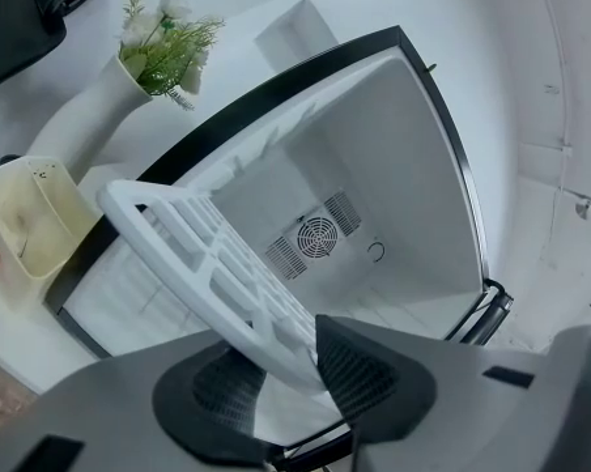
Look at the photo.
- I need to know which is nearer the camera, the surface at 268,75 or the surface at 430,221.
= surface at 430,221
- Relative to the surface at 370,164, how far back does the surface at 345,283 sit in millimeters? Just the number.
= 130
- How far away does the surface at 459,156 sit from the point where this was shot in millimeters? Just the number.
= 170
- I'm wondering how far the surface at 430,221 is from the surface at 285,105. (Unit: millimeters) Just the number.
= 263
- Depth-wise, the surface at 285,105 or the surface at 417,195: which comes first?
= surface at 285,105
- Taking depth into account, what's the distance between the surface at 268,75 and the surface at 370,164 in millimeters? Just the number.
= 468
